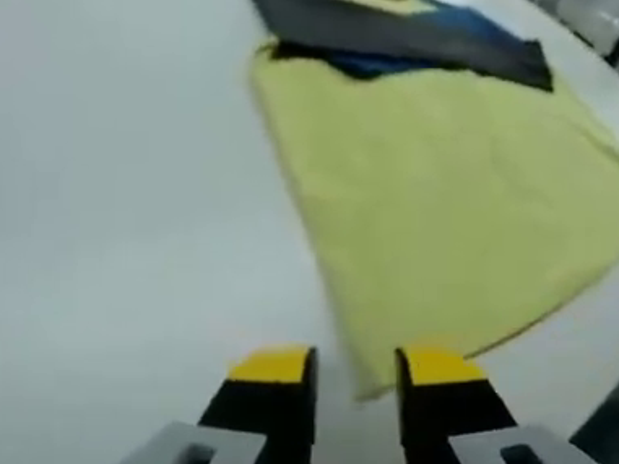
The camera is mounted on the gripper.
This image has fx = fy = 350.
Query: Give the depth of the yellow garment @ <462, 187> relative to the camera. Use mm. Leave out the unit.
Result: 188
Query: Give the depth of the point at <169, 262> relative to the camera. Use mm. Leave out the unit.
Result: 145
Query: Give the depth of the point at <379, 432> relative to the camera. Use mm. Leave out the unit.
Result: 116
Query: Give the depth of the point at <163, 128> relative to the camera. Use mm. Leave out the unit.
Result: 188
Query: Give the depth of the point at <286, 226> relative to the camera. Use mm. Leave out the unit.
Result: 162
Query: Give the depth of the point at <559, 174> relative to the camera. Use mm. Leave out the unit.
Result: 210
